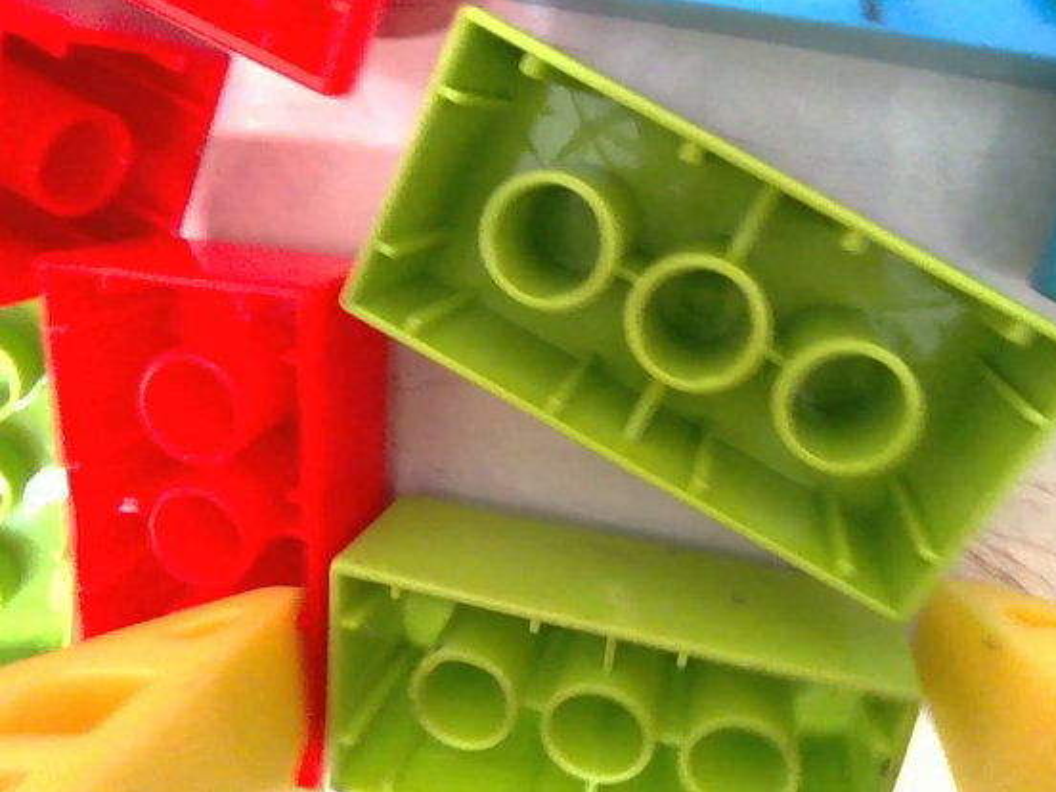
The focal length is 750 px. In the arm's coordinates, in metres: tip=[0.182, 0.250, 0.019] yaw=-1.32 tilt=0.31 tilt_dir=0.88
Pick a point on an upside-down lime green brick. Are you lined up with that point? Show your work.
Upside-down lime green brick: pixel (615, 641)
Spot straight below the gripper: (615, 622)
Offset right in the image ≈ 0.001 m
Offset up in the image ≈ 0.004 m
Image right, in the arm's axes = (cos(yaw), sin(yaw)) = (cos(-1.32), sin(-1.32)) = (0.248, -0.969)
Image up, in the arm's axes = (-sin(yaw), cos(yaw)) = (0.969, 0.248)
Move = offset right · image right + offset up · image up = 0.001 · (0.248, -0.969) + 0.004 · (0.969, 0.248) = (0.004, 0.000) m
New position = tip + move = (0.182, 0.250) + (0.004, 0.000) = (0.186, 0.250) m
Length of the move = √(0.004² + 0.000²) = 0.004 m
Lined up (within 0.02 m)? 0.004 < 0.02, so yes
